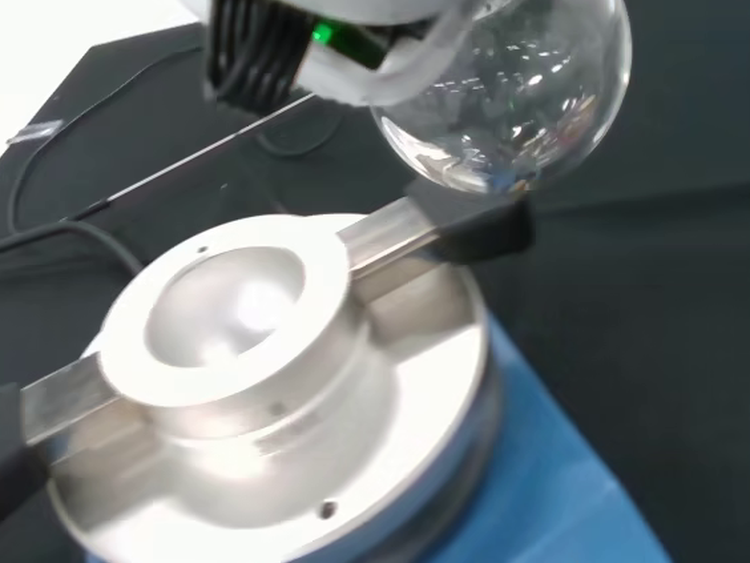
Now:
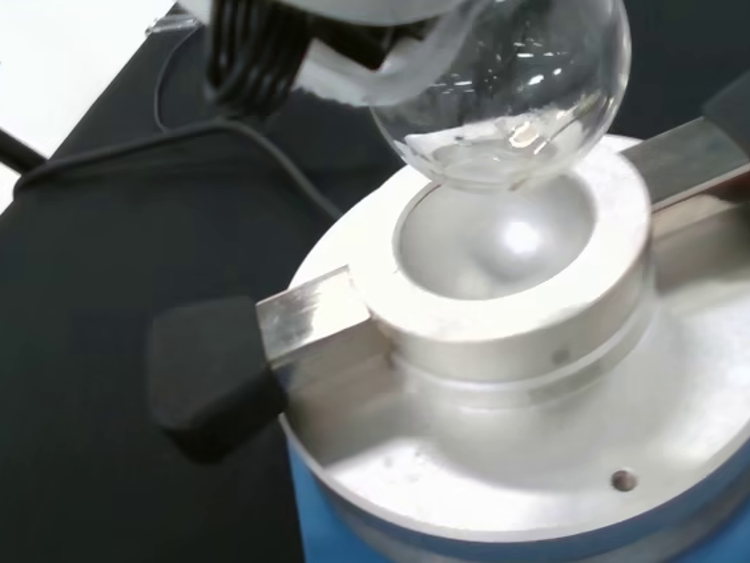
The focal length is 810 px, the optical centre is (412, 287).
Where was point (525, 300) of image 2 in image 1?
[243, 363]
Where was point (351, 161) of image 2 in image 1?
hidden
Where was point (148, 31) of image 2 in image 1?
[9, 142]
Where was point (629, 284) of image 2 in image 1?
[332, 341]
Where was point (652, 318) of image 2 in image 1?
[368, 369]
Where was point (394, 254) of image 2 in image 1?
[144, 334]
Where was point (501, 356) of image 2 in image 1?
[225, 413]
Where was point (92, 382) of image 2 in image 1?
out of view
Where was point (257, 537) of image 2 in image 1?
out of view
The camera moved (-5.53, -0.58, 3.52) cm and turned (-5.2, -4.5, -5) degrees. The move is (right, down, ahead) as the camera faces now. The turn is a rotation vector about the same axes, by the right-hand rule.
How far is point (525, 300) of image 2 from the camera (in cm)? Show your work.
Match in image 1: (243, 363)
Lens distortion: small
Without the rotation = (243, 363) rotated by (5.2, 4.5, 5) degrees = (306, 277)
Shift in x = 306 − 525 = -219 px
Pixels from centre = 306 − 412 = -106 px
Depth = (focal length × move right − pixels from centre × move ahead) / shift = (810 × (-5.53) − (-106) × 3.52) / (-219) = (-4479.3 − (-373.12)) / (-219) = -4106.18 / (-219) = 18.7 cm
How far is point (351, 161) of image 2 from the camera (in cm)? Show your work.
Match in image 1: hidden, so can't triangulate
Depth ≈ 44.7 cm
